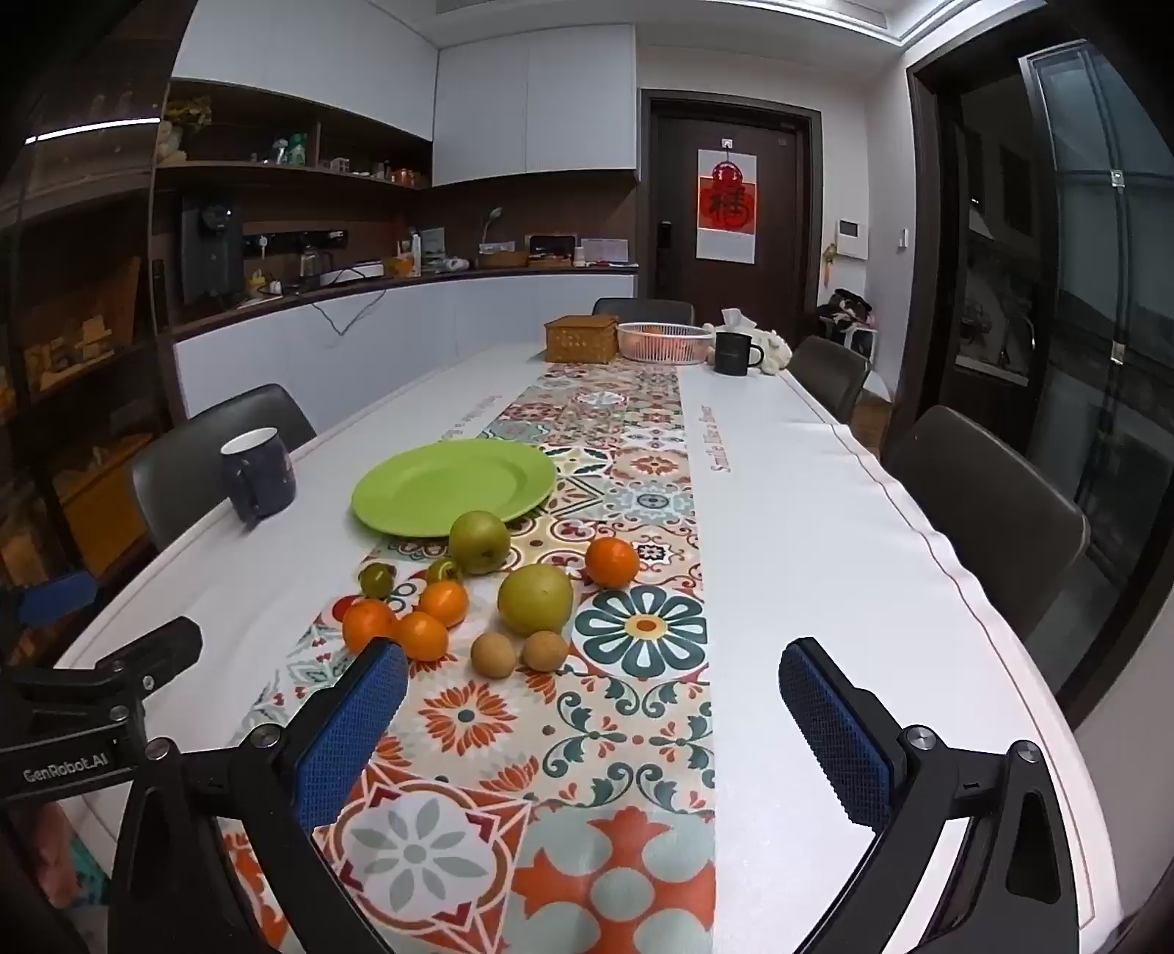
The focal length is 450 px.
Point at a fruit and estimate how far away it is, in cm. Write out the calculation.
Position in the image: (536, 597)
Opposite edges: (497, 605), (573, 592)
Apparent size = √((573 − 497)² + (605 − 592)²) = 77 px
True size ≈ 4.9 cm
Distance from the camera = focal length × true size / apparent size = 450 × 4.9 / 77 = 28.6 cm
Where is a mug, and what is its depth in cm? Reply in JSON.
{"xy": [254, 461], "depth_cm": 38.7}
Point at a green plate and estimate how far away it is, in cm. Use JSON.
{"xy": [417, 492], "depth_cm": 46.1}
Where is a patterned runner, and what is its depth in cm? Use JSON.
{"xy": [532, 813], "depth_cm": 18.3}
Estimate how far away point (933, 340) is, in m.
1.434
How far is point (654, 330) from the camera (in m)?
1.159
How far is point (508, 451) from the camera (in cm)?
52.3
